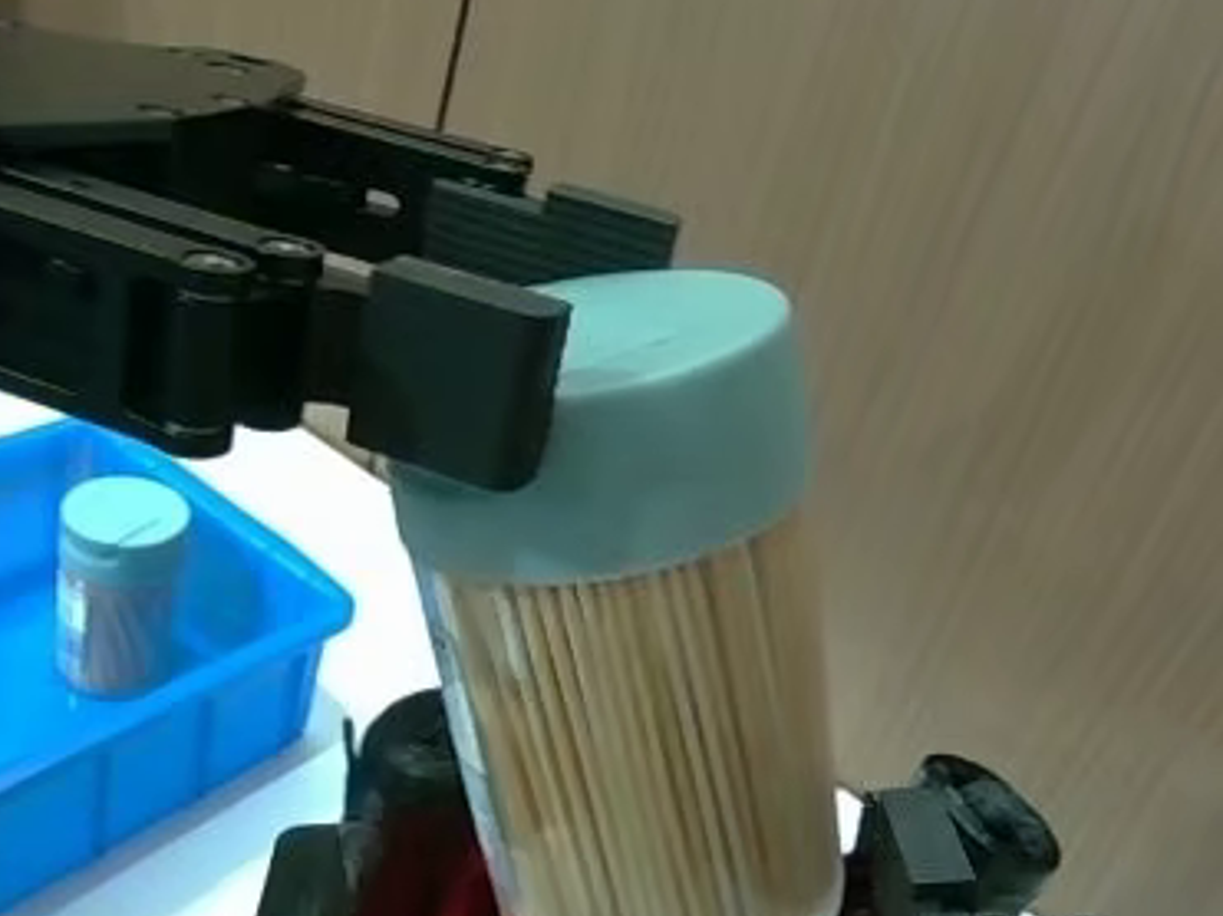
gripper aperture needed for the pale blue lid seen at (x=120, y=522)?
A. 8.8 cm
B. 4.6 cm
B

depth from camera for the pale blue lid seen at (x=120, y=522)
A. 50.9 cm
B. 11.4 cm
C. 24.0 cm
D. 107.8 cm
A

